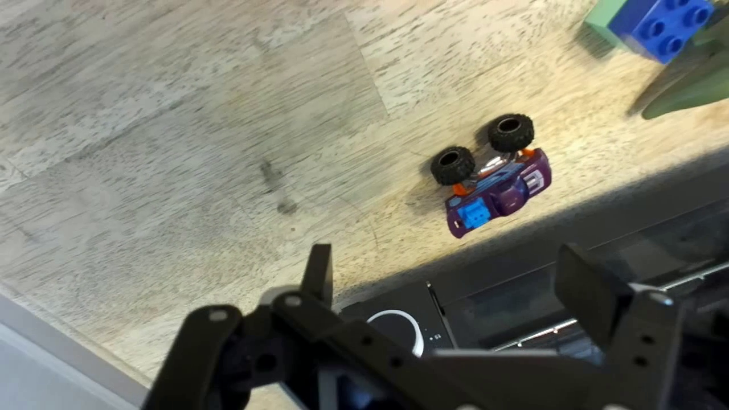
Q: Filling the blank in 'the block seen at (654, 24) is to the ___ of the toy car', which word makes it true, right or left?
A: right
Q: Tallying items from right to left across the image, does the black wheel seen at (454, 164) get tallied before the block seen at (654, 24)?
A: no
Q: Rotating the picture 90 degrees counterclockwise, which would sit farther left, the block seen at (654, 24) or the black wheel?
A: the block
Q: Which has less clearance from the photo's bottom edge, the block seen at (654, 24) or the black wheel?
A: the black wheel
